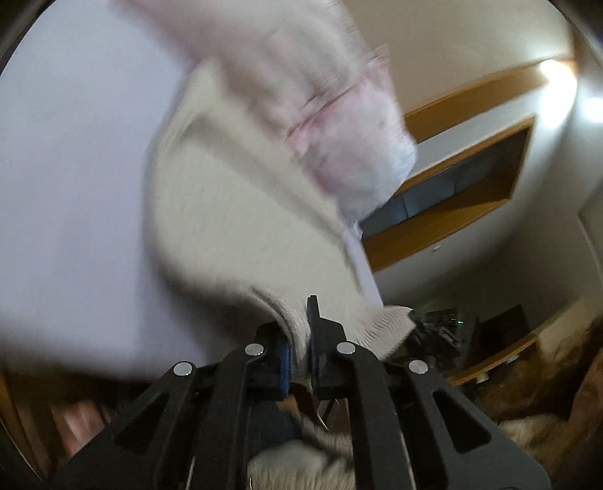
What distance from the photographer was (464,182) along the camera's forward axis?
1.52 meters

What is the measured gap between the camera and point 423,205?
1.70 m

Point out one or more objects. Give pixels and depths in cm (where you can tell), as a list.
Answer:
- cream knitted garment (234, 226): 19.5 cm
- white table (68, 151)

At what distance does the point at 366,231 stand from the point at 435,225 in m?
0.60

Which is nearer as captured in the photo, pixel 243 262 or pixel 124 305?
pixel 124 305

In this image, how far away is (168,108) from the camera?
0.18m

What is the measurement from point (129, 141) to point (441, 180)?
1864 millimetres

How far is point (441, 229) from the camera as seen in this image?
162.1 centimetres

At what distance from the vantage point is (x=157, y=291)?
112mm

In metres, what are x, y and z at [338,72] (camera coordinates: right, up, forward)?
(0.083, 0.366, 0.389)

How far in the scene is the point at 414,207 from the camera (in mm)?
1707

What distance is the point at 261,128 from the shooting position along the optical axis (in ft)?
1.26

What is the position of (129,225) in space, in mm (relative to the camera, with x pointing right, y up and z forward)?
(-101, 12, 111)

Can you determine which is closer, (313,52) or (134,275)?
(134,275)

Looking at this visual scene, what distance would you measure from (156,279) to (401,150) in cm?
68.7

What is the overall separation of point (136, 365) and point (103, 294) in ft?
0.13

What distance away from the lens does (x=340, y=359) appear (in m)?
0.08

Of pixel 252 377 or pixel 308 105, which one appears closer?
pixel 252 377
